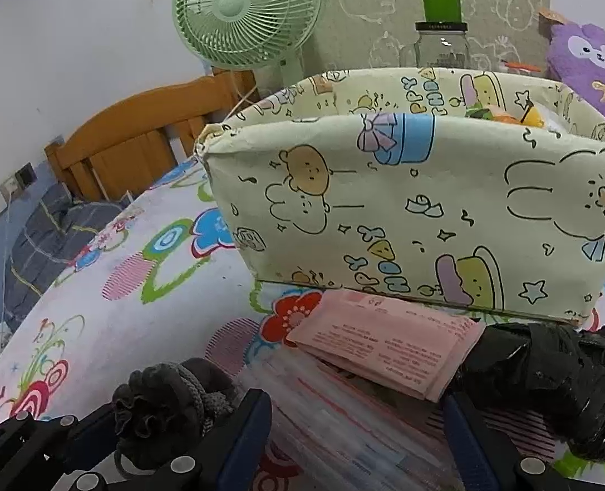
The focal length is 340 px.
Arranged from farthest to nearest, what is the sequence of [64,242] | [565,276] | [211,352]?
[64,242] → [211,352] → [565,276]

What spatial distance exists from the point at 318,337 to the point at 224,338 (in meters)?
0.060

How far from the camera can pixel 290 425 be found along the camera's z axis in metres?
0.115

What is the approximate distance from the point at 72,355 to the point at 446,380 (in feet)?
0.848

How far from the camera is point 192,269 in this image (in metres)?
0.253

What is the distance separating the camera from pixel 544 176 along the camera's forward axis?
0.099 m

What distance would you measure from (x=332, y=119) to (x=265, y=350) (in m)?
0.118

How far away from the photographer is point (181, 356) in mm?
185

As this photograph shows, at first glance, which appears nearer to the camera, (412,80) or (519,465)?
(519,465)

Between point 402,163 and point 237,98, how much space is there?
0.630 meters

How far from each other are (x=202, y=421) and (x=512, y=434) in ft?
0.401

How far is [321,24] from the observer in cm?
55.1

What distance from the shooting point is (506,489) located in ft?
0.169

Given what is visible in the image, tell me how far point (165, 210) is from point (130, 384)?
0.287 metres

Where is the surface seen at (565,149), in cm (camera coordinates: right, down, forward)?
(8.7, -3.8, 8.9)

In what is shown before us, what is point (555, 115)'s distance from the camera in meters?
0.160

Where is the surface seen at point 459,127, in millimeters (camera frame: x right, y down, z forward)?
(52, -43, 106)

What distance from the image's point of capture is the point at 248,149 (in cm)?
14.6

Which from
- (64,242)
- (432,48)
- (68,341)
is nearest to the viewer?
(68,341)

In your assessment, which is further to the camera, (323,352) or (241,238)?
(241,238)

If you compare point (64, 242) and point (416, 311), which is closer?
point (416, 311)

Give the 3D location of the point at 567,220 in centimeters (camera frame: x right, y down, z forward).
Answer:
(10.0, -1.5, 10.4)

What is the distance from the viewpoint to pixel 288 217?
0.534 ft
